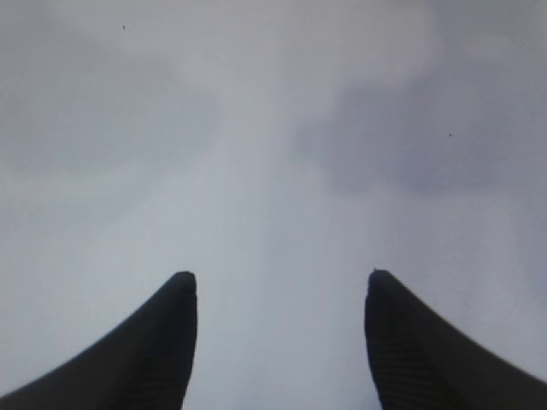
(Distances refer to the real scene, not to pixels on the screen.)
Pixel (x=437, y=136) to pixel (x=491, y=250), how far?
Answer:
8.0 cm
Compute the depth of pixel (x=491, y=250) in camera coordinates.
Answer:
26.5 cm
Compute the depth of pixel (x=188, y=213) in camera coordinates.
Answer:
26.3 cm
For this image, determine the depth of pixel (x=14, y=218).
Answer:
26.3 cm
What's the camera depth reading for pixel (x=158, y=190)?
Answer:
26.2 cm
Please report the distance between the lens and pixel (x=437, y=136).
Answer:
26.0 cm
